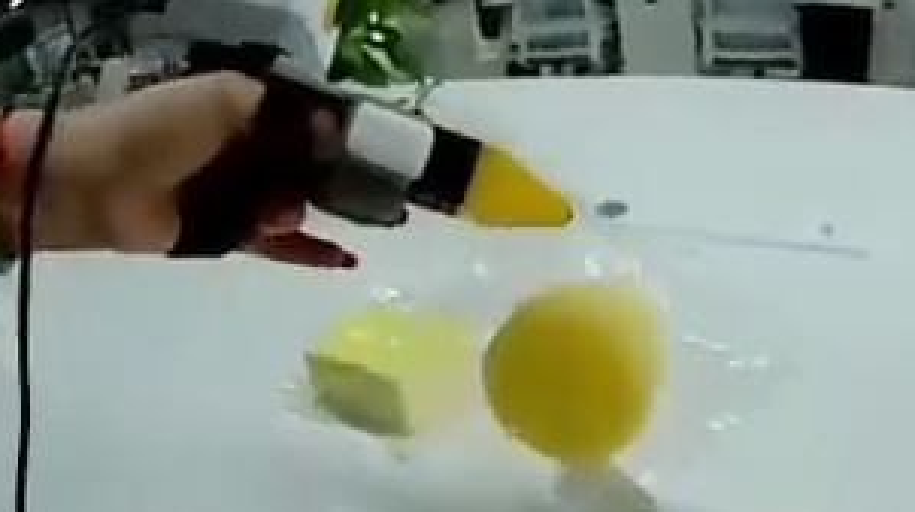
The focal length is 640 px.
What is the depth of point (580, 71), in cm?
327.4
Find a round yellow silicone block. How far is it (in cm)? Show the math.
Position in the image: (574, 365)
Opposite edges: (483, 372), (662, 372)
Size in the image = 662 - 483 = 179 px
Real size ≈ 7.6 cm
Depth = focal length · real size / size in the image = 640 · 7.6 / 179 = 27.2 cm
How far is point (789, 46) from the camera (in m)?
2.638
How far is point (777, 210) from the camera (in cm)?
55.8
